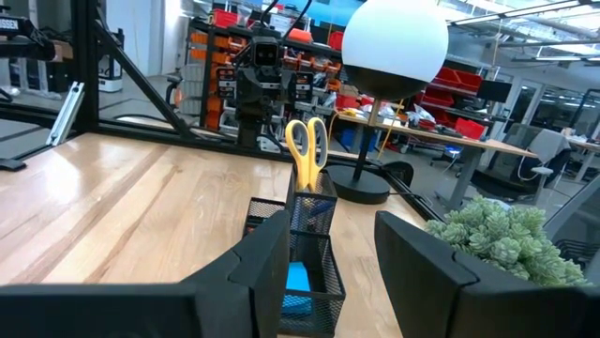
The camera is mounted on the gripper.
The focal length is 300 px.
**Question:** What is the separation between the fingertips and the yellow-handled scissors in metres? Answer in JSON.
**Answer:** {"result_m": 0.29}

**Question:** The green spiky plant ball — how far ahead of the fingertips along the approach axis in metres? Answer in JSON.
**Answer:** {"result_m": 0.15}

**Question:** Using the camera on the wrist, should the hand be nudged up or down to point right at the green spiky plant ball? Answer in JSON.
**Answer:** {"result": "down"}

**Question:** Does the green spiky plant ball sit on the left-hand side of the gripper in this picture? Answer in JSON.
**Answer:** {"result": false}

